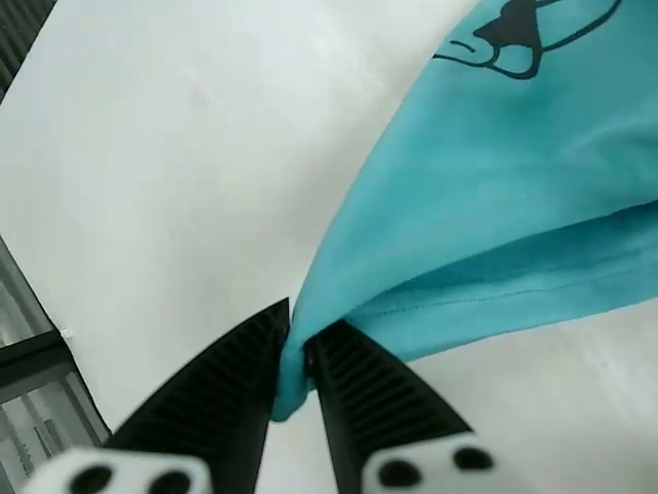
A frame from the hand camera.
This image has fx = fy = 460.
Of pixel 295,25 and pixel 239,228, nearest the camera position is pixel 295,25.
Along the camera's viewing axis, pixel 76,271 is 441mm out.
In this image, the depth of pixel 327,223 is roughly 309mm.
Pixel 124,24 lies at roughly 359mm from the camera.
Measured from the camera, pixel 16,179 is 456mm away.
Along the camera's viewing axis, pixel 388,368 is 106mm out.
